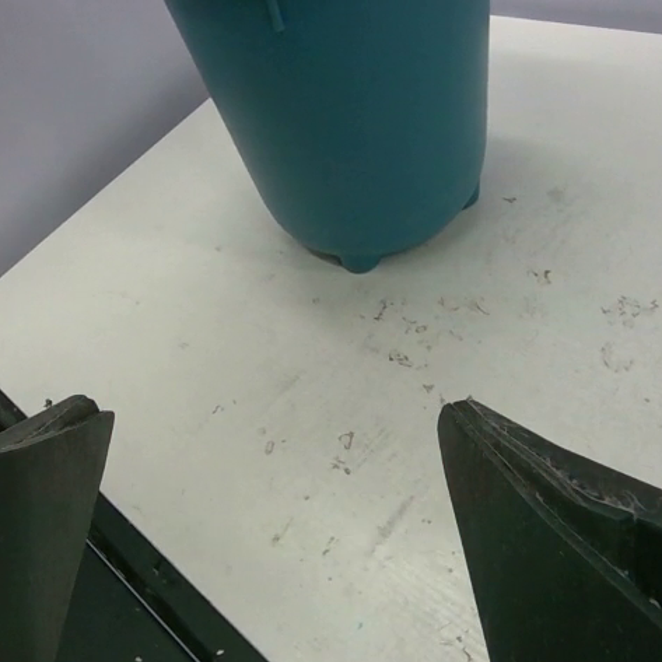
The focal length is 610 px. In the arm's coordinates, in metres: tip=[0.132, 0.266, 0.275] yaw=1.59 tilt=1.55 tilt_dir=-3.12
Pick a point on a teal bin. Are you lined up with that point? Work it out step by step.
Teal bin: at (343, 77)
Where the gripper would land, going straight down: (417, 645)
Offset right in the image ≈ 0.019 m (measured in the arm's xy plane; from this camera angle, the point appears left of the landing spot)
Offset up in the image ≈ 0.282 m
Image right, in the arm's axes = (cos(yaw), sin(yaw)) = (cos(1.59), sin(1.59)) = (-0.019, 1.000)
Image up, in the arm's axes = (-sin(yaw), cos(yaw)) = (-1.000, -0.019)
Move = offset right * image right + offset up * image up = 0.019 * (-0.019, 1.000) + 0.282 * (-1.000, -0.019) = (-0.282, 0.014) m
Goal = tip + move = (0.132, 0.266) + (-0.282, 0.014) = (-0.150, 0.280) m
Distance to move = sqrt((-0.282)^2 + 0.014^2) = 0.282 m
Lined up (within 0.02 m)? 0.282 >= 0.02, so no
